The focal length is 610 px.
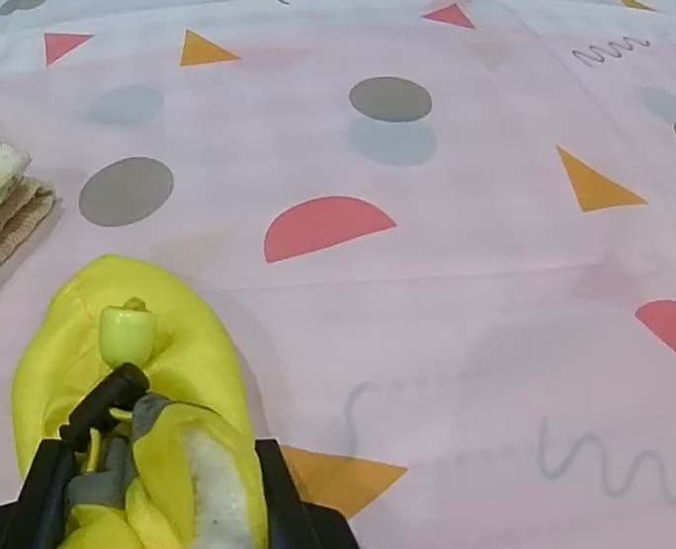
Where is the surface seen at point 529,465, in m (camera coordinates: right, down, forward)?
(0.045, 0.041, 0.129)

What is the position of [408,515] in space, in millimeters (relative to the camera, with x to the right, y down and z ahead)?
(17, 49, 120)

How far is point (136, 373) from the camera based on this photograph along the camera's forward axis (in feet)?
0.36

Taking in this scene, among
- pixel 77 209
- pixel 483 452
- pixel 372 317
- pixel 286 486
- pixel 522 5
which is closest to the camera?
pixel 286 486

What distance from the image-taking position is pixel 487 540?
0.12 metres

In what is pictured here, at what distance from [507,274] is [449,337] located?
0.03 meters

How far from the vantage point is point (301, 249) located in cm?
16.8

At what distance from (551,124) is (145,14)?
199mm

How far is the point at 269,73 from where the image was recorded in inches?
9.22

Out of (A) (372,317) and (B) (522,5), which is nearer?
(A) (372,317)

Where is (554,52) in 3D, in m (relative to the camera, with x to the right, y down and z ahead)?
(0.108, -0.101, 0.262)

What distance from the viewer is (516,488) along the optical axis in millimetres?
125

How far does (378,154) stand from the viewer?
0.20 meters

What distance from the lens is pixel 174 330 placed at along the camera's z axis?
12.2 cm

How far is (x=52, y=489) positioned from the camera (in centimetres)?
8.8

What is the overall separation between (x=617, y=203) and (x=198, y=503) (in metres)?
0.17

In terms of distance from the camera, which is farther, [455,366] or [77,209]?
[77,209]

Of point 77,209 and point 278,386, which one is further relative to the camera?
point 77,209

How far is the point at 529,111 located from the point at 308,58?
0.09 meters

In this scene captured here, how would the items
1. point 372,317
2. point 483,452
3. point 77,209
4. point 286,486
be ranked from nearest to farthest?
point 286,486
point 483,452
point 372,317
point 77,209

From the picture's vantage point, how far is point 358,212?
0.18 m

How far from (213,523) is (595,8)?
1.113 ft

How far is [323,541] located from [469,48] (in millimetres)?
228
